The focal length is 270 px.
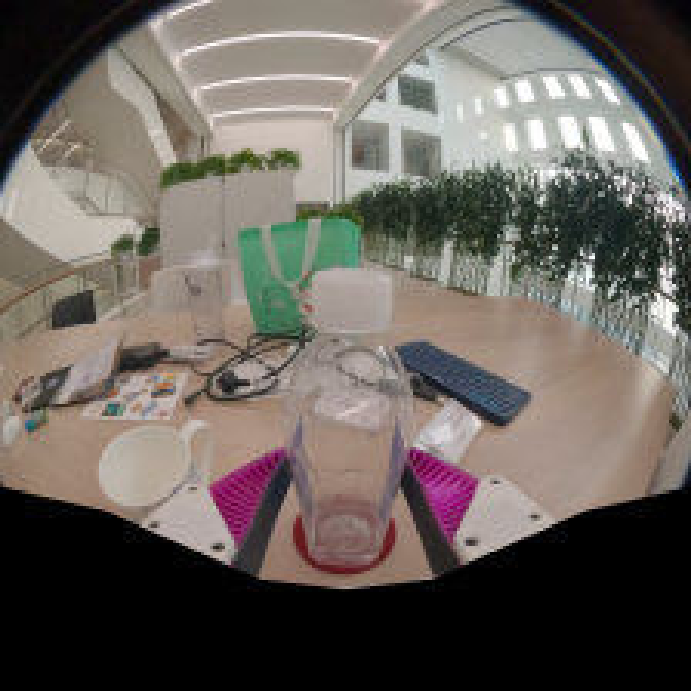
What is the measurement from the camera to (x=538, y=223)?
1.827 m

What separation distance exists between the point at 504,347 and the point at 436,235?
294.1 centimetres

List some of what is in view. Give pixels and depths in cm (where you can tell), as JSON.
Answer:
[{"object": "dark blue keyboard", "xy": [464, 380], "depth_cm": 41.4}, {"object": "round red coaster", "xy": [343, 566]}, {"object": "wooden table", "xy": [556, 387], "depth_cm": 39.8}, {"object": "white cup", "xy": [149, 470], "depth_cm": 15.7}, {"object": "clear plastic bottle", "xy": [350, 433]}, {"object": "green bag", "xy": [297, 273], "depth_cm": 54.6}]

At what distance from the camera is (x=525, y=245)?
204.5 cm

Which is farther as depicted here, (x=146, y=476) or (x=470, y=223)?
(x=470, y=223)

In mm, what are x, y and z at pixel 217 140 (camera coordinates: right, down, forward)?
(-3758, -5898, 5334)

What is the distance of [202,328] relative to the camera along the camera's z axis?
0.546 meters

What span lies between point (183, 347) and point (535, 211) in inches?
109.55

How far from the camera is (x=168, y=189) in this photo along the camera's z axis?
208.4 cm

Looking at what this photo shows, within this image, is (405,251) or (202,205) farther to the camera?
(405,251)

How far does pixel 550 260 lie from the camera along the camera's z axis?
1.817 metres

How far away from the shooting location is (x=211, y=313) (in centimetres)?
54.3

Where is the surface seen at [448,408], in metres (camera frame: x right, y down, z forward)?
(0.127, 0.081, 0.315)

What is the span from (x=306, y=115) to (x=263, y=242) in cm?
838.0

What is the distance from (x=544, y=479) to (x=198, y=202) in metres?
3.218

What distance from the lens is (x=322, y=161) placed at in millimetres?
6257

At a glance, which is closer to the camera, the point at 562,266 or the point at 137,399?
the point at 137,399

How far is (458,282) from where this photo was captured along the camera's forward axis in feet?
9.488
